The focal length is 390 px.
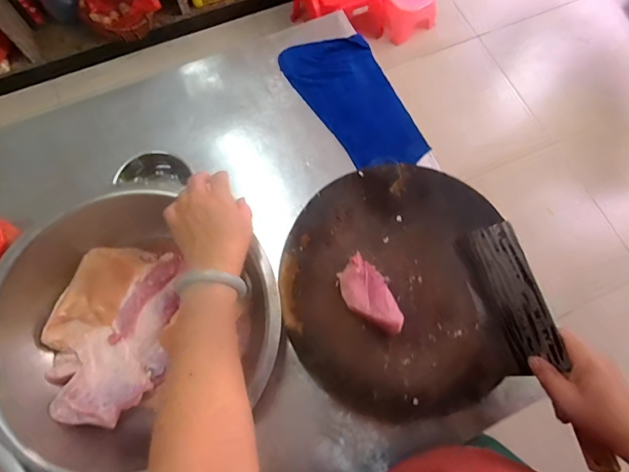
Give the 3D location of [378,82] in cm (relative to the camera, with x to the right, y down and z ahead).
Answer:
(12.7, -30.6, 76.6)

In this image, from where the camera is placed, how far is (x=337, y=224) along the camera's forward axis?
614mm

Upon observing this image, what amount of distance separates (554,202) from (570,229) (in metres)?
0.154

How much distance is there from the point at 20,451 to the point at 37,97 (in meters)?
1.909

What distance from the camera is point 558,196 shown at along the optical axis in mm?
1878

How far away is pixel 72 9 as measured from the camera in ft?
5.438

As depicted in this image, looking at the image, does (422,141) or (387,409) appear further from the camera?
(422,141)

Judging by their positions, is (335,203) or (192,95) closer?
(335,203)

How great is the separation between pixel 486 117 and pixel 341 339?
1.760 meters

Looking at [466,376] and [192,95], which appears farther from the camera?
[192,95]

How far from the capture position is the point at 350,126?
715 millimetres

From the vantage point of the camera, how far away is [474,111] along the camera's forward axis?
194.5 centimetres

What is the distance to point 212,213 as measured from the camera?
1.371ft

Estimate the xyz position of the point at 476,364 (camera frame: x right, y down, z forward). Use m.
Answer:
(0.232, 0.184, 0.560)

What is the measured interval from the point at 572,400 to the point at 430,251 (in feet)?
0.852

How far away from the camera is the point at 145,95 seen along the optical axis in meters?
0.723

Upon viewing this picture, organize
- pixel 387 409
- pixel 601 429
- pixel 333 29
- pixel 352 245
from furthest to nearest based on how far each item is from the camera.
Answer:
pixel 333 29, pixel 352 245, pixel 387 409, pixel 601 429

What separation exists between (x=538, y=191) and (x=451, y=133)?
516 mm

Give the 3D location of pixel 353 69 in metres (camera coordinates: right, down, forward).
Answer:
(0.077, -0.330, 0.762)

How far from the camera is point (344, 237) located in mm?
611

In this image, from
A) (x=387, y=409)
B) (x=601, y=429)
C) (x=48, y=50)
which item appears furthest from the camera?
(x=48, y=50)

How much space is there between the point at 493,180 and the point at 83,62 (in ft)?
6.918

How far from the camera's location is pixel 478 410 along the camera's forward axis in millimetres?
605
